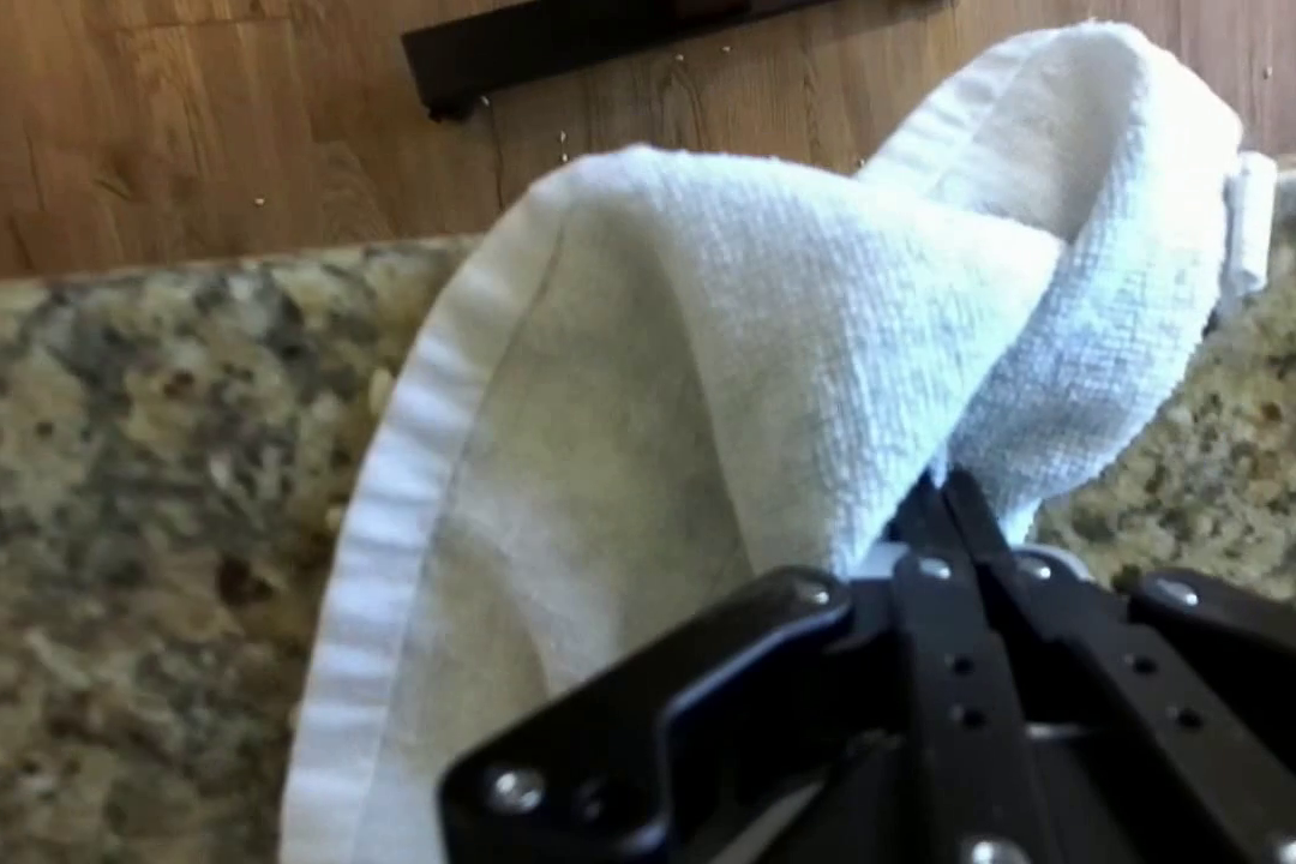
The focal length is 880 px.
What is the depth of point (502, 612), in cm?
15.6
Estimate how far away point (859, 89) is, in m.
1.025
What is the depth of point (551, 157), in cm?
100.5
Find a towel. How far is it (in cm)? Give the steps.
Position in the image: (738, 334)
Opposite edges: (321, 614), (1228, 109)
Size in pixels = √((1228 - 321)² + (614 - 109)²) = 1038 px
Physical size ≈ 18.3 cm
Distance from the camera = focal length × physical size / size in pixels = 880 × 18.3 / 1038 = 15.5 cm
